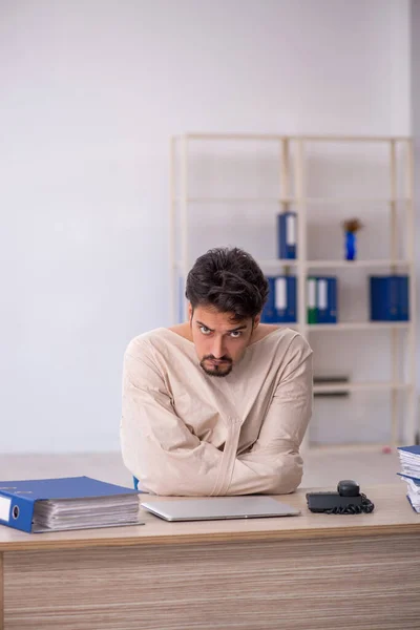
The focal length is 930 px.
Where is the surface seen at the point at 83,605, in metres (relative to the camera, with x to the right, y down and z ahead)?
(-0.23, 0.53, 1.70)

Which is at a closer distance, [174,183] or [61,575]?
[61,575]

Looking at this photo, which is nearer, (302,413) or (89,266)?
(302,413)

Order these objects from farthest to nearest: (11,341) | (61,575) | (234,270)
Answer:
1. (11,341)
2. (234,270)
3. (61,575)

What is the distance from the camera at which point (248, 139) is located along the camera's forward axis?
653 centimetres

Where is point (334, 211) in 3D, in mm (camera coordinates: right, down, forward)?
(895, -744, 6703)

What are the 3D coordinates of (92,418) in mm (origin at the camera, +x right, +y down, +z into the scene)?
(-808, 714, 6430)

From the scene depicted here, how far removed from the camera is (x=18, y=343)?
250 inches

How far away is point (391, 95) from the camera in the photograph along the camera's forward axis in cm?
677

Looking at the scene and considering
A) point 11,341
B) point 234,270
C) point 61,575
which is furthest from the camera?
point 11,341

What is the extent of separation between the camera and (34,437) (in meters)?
6.36

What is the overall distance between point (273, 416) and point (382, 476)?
2.99 m

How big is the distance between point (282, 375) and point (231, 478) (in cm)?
41

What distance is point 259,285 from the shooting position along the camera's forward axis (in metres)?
2.44

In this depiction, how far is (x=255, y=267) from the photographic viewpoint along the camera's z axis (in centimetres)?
246

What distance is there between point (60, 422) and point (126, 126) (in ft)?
6.86

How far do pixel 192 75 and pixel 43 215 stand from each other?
1.43 m

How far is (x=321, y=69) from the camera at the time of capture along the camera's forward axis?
21.9 feet

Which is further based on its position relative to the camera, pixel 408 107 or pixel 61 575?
pixel 408 107

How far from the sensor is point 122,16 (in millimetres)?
6406

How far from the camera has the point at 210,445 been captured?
2.32 meters

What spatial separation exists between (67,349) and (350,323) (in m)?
1.95

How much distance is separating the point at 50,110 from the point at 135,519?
16.2 ft
